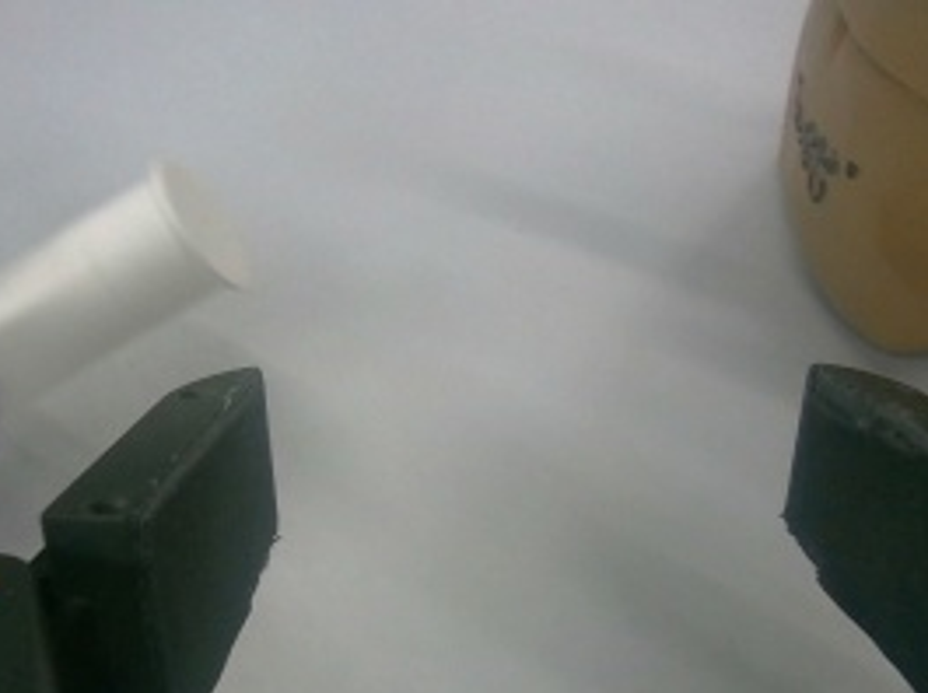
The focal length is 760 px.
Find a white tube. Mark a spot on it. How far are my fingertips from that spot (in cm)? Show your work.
Where the fingertips would meet: pixel (538, 464), depth ≈ 11.2 cm
White tube: pixel (148, 253), depth ≈ 13.3 cm
Ahead = object depth − fingertip depth = 13.3 − 11.2 = 2.1 cm
Right of the fingertips ≈ -6.6 cm
Down from the fingertips ≈ -3.6 cm
Distance = √(ahead² + right² + down²) = √(2.1² + (-6.6)² + (-3.6)²) = 7.8 cm
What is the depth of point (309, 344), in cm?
18.8
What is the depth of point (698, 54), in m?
0.212
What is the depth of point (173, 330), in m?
0.201
